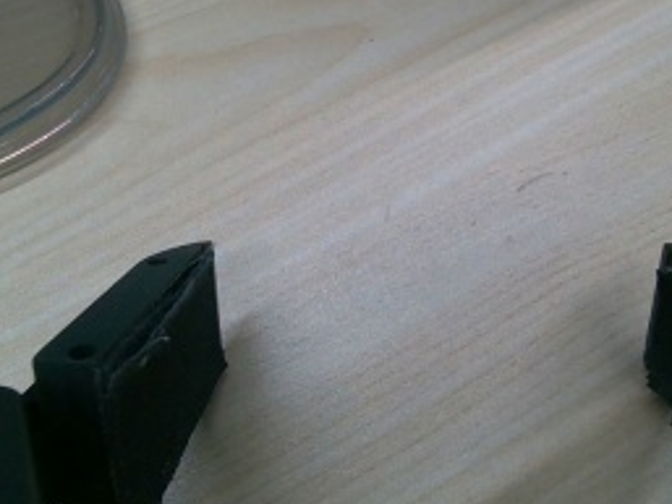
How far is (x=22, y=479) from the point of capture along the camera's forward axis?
0.054 m

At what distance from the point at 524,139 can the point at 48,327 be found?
0.103 meters

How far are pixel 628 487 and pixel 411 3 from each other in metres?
0.121

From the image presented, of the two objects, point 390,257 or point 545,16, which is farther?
point 545,16

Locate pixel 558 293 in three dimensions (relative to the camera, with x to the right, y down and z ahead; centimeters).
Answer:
(4.2, 0.8, 10.5)

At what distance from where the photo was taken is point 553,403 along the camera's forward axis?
95mm

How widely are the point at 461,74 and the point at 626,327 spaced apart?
6.9 cm

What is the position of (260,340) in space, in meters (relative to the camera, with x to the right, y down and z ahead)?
(-0.014, 0.016, 0.105)

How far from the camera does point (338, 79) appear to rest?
5.31 inches

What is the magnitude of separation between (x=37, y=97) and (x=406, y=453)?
0.109m

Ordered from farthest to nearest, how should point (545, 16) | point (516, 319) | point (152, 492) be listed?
1. point (545, 16)
2. point (516, 319)
3. point (152, 492)

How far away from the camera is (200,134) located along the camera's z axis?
0.130 meters

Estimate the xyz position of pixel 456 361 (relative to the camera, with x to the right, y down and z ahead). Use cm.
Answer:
(2.2, 2.0, 10.0)

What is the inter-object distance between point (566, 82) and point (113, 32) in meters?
0.109

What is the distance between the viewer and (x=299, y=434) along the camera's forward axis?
0.318 ft

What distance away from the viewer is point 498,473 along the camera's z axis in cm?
9.1

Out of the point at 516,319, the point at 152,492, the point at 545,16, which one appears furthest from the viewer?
the point at 545,16

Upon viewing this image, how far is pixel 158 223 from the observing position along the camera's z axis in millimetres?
119

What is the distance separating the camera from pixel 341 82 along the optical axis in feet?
0.441

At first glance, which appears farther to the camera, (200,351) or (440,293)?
(440,293)

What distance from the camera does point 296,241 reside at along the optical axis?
11.5 centimetres

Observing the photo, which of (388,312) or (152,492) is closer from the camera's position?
(152,492)

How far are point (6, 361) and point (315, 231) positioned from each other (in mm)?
61
